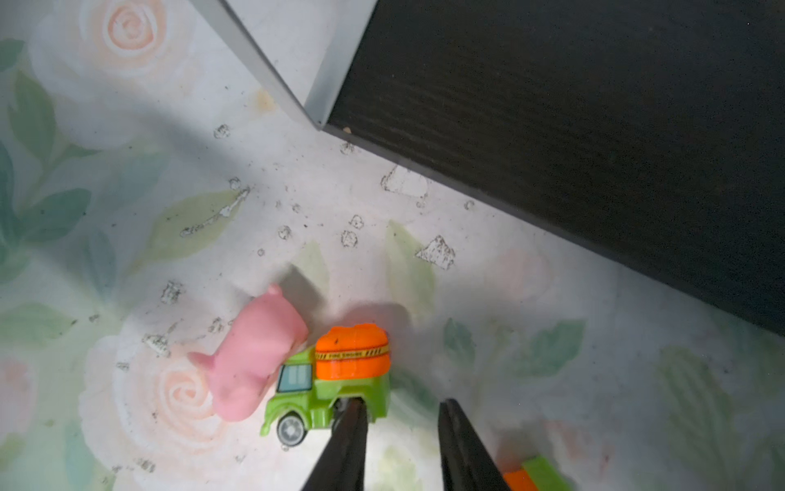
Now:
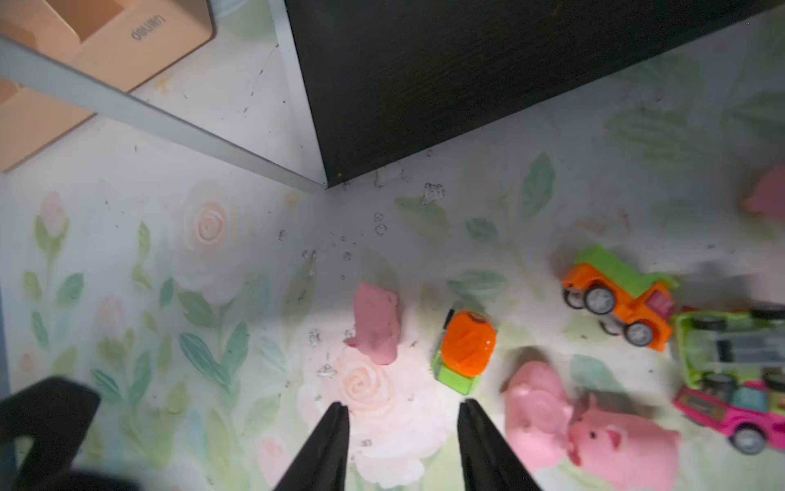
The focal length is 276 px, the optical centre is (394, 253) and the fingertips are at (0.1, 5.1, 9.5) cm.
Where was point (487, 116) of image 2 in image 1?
[559, 226]
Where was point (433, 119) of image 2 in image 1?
[506, 175]
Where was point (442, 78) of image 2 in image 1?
[552, 138]
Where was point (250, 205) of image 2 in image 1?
[206, 54]
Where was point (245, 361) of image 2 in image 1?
[55, 242]
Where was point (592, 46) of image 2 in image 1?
[722, 263]
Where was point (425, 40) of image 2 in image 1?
[567, 74]
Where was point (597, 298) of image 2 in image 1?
out of view
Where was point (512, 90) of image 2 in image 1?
[612, 229]
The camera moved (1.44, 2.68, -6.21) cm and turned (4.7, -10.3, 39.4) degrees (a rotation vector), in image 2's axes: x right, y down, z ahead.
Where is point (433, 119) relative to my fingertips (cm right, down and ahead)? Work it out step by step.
Same point in image 1: (506, 175)
Lens distortion: small
Corrected for the turn = (506, 175) rotated by (-4.7, 10.3, -39.4) degrees = (487, 121)
Disparity in x = 487 − 433 = 54 px
Pixels from centre = 487 − 394 = 93 px
Depth = (focal length × move right − pixels from centre × move ahead) ÷ disparity = (276 × 1.44 − 93 × (-6.21)) ÷ 54 = (397.44 − (-577.53)) ÷ 54 = 974.97 ÷ 54 = 18.1 cm
Right of the camera ≈ 2.6 cm
Down from the camera ≈ -8.2 cm
From the fingertips = (right, down, depth) − fingertips = (2.6, -8.2, 18.1) − (0.1, 5.1, 9.5) = (2.5, -13.3, 8.6) cm
Would closing now pinch that exact spot? no
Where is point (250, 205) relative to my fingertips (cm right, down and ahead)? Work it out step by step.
Same point in image 1: (206, 54)
Lens distortion: small, but non-square pixels can throw off triangulation
Depth ≈ 22.5 cm
Right of the camera ≈ -11.8 cm
Down from the camera ≈ -3.6 cm
From the fingertips = (right, down, depth) − fingertips = (-11.8, -3.6, 22.5) − (0.1, 5.1, 9.5) = (-11.9, -8.7, 13.0) cm
Would closing now pinch that exact spot? no
